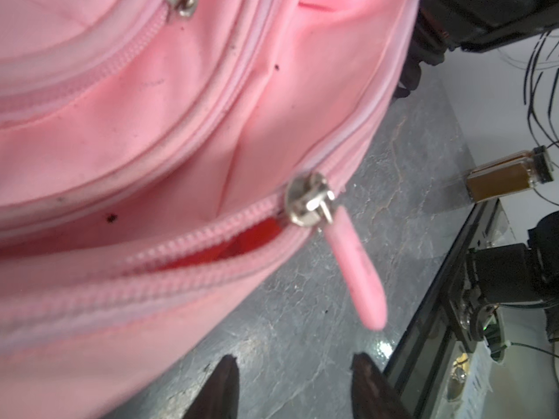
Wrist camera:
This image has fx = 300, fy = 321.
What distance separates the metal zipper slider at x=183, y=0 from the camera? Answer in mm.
It's about 93 mm away.
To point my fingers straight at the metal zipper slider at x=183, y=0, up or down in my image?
Up, as the camera sees it.
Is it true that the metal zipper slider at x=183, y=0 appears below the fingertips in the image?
No.
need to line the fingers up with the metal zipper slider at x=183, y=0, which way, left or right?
Left, judging by the image.
